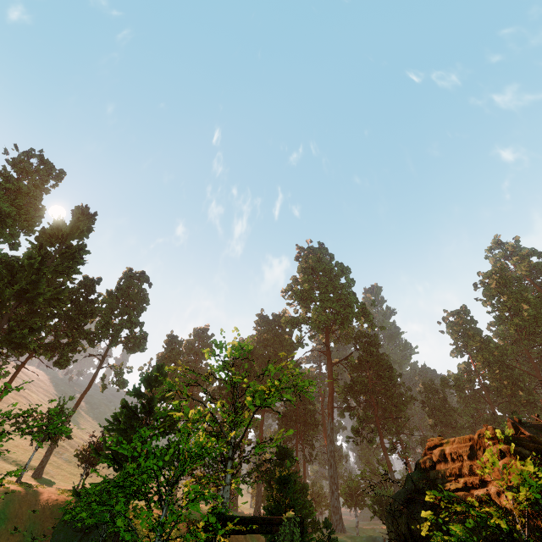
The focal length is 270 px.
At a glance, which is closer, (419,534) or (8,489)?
(419,534)

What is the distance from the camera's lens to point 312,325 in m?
50.1

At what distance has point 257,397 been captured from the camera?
14.3 metres

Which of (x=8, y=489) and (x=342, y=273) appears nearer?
(x=8, y=489)

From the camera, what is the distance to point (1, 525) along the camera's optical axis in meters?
18.8

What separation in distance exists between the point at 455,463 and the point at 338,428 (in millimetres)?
67614

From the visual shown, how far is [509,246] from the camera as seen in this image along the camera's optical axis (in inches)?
2498

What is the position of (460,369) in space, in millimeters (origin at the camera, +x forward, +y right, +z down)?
(53281, 37214, 19398)

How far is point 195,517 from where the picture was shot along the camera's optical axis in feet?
97.1

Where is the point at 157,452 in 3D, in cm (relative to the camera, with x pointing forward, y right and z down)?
(702, -293, 471)

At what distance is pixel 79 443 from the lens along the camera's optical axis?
5462cm

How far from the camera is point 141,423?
24141 mm

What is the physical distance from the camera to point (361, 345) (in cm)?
5181

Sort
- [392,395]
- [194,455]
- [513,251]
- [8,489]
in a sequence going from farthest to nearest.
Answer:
[513,251]
[392,395]
[8,489]
[194,455]

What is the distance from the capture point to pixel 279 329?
63812 mm

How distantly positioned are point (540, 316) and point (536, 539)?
56554 mm

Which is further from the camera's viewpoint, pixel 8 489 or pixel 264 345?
pixel 264 345

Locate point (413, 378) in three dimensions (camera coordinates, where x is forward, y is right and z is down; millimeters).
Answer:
(73375, 38637, 29235)

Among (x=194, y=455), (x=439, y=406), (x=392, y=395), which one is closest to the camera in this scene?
(x=194, y=455)

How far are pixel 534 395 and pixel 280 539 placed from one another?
61.4 metres

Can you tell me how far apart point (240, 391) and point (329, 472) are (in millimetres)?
17469

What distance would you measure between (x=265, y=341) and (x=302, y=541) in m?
42.0

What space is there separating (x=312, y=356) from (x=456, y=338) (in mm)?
32753
